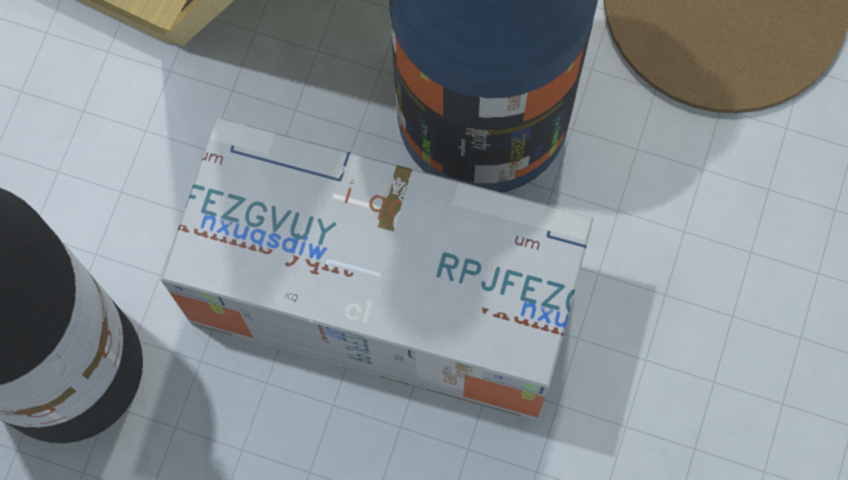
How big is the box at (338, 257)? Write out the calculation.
Real span ~ 13.8 cm
Edges: (183, 215), (566, 319)
Apparent span = sqrt((566 - 183)**2 + (319 - 215)**2) = 397 px
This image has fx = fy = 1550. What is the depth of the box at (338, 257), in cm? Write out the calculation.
Distance from the camera = focal length * real span / apparent span = 1550 * 13.8 / 397 = 53.9 cm
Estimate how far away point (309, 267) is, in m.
0.535
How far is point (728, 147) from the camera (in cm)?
61.9
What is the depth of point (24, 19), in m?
0.637
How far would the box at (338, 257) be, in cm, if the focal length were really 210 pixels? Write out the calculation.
Distance from the camera = focal length * real span / apparent span = 210 * 13.8 / 397 = 7.3 cm
